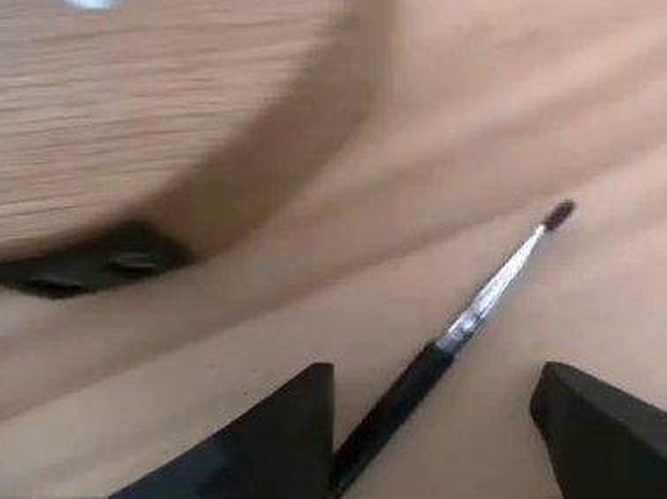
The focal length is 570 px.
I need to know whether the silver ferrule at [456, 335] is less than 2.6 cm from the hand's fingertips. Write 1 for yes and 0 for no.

1

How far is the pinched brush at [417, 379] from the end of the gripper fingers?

approx. 9 mm

